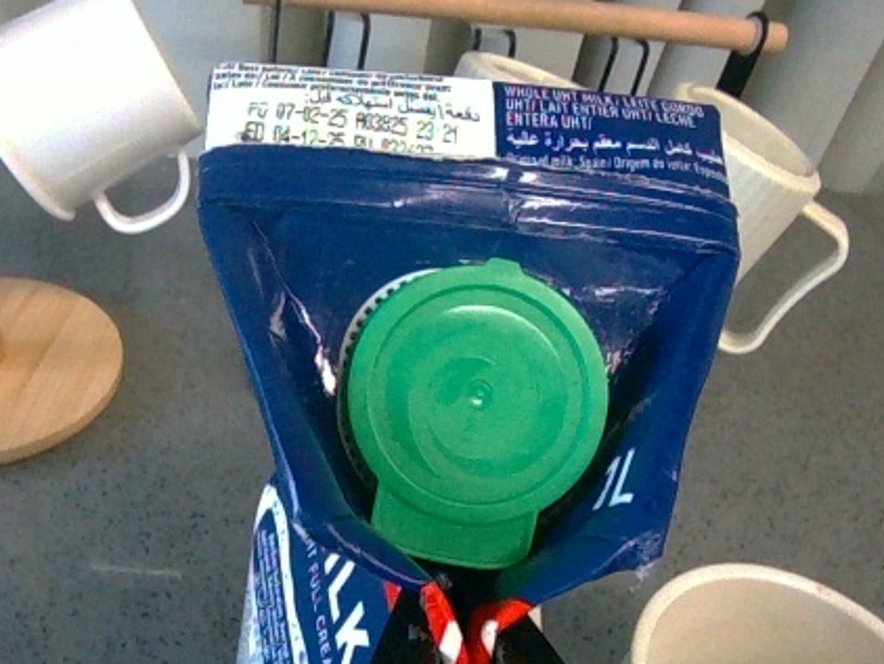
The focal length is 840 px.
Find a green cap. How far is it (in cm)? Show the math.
Position in the image: (474, 369)
Opposite edges: (357, 444), (606, 388)
Size in the image = sqrt((606 - 357)**2 + (444 - 388)**2) = 255 px
Real size ~ 2.9 cm
Distance from the camera = focal length * real size / size in the image = 840 * 2.9 / 255 = 9.6 cm
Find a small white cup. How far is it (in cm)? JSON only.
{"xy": [771, 174], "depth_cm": 33.9}
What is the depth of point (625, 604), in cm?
34.6
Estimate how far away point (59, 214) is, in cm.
32.5
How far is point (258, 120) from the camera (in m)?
0.107
